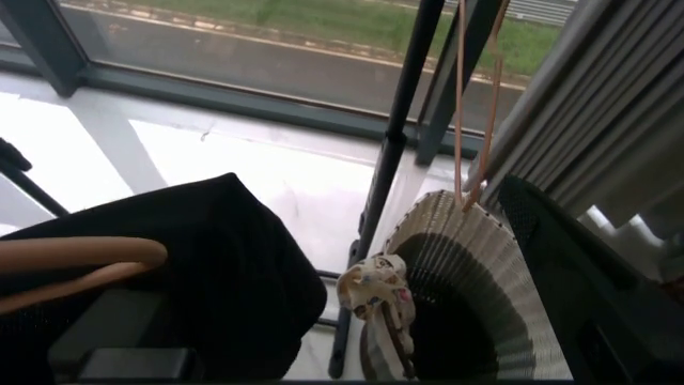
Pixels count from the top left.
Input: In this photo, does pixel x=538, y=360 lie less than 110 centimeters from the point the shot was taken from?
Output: yes
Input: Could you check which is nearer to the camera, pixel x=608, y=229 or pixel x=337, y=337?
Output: Pretty sure it's pixel x=337, y=337.
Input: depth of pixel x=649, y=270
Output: That's 120.1 centimeters.
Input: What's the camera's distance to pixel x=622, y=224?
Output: It's about 114.6 centimeters away.
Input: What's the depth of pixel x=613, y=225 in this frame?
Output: Pixel x=613, y=225 sits about 116.2 centimeters away.
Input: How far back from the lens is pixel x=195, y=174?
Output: About 127.7 centimeters from the camera.
